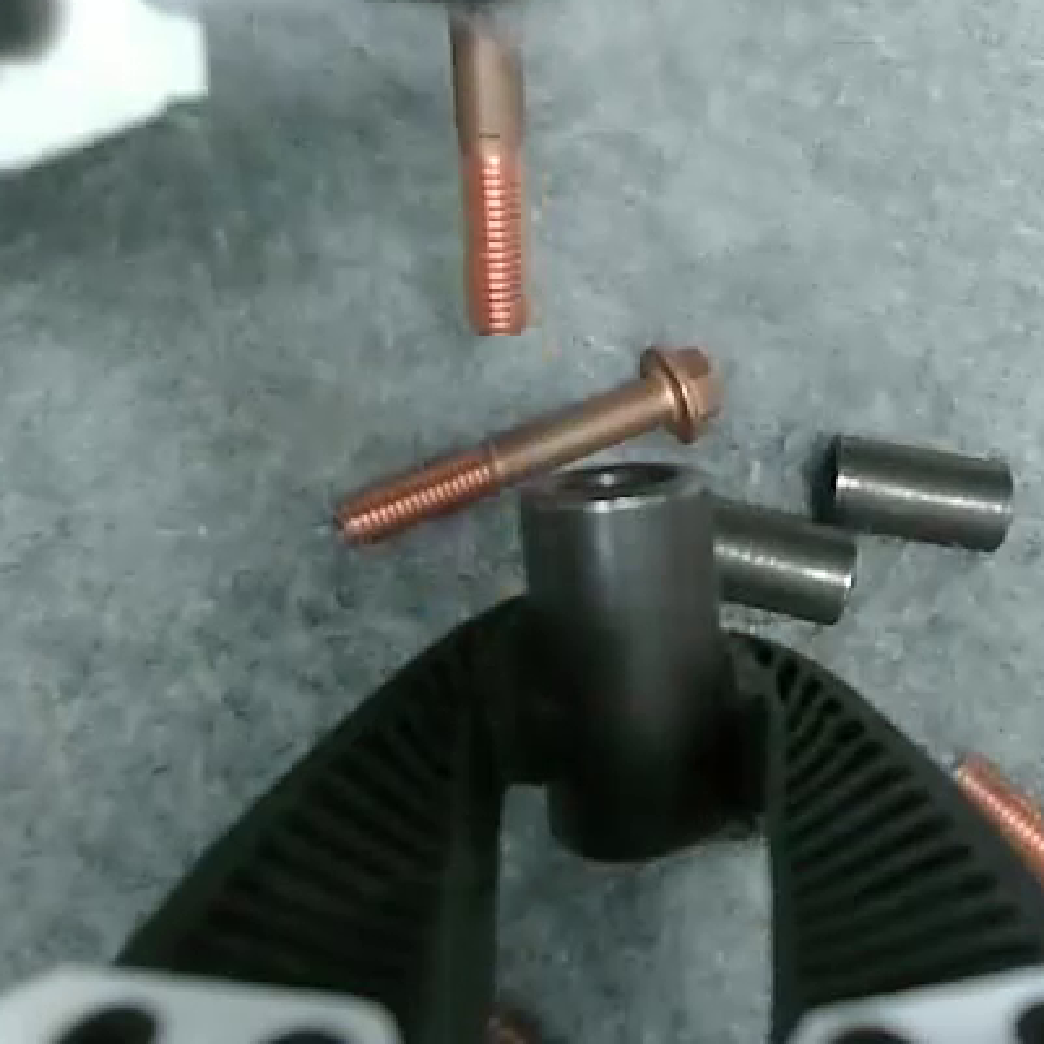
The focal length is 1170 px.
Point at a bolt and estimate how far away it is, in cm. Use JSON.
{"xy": [675, 394], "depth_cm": 22.2}
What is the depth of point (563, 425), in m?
0.216
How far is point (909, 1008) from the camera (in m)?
0.072
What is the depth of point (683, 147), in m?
0.282
